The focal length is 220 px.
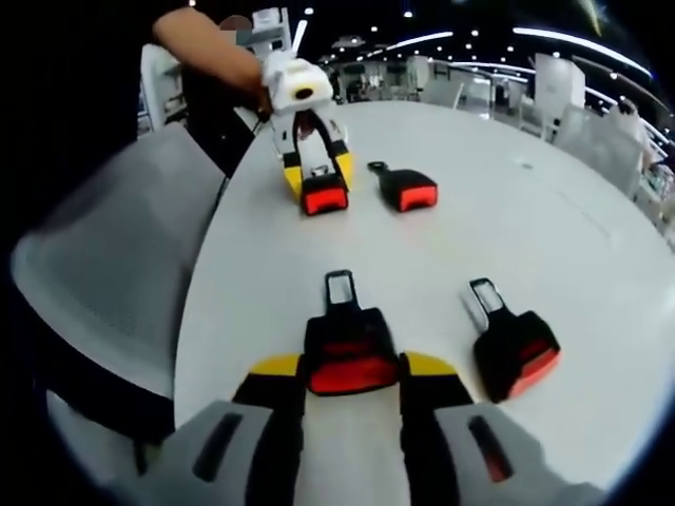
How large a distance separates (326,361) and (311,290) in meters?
0.081

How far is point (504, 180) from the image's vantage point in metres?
0.283

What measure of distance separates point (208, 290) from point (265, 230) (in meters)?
0.097

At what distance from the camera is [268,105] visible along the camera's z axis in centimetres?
24.7

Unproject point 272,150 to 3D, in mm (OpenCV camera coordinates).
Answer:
(-195, -297, 537)

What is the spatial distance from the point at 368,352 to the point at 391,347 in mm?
14

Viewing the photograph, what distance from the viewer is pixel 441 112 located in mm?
845

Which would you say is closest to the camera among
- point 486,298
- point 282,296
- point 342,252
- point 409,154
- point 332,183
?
point 486,298

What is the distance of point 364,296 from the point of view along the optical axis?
166mm

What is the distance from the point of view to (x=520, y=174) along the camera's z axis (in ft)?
0.980

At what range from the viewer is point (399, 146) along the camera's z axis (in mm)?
427

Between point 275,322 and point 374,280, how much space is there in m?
0.083

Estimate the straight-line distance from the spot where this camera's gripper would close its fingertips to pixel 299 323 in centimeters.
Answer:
5.0

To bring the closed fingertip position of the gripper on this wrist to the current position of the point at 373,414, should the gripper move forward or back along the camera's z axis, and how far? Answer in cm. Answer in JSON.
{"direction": "back", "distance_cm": 2.1}

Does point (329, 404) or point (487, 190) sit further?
point (487, 190)

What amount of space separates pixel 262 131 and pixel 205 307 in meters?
1.015

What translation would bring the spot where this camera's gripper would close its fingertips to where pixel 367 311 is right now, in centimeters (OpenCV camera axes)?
(1.0, -3.1, 0.0)

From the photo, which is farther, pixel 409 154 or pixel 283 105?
pixel 409 154

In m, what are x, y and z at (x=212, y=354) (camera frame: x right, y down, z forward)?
(-0.101, 0.074, 0.138)

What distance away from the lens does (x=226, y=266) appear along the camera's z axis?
0.692 ft

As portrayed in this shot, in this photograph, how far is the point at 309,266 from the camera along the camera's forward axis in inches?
7.71

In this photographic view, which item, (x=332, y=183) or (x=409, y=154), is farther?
(x=409, y=154)

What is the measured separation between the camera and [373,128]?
58.9 centimetres

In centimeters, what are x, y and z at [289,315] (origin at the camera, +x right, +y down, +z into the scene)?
(-4.1, 4.3, 16.1)

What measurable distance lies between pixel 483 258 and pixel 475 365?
0.104 metres

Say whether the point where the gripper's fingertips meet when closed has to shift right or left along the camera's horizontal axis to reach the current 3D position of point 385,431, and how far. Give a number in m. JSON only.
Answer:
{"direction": "right", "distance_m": 0.019}

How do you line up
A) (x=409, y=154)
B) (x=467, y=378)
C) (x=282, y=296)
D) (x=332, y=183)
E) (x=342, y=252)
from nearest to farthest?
(x=467, y=378), (x=282, y=296), (x=342, y=252), (x=332, y=183), (x=409, y=154)
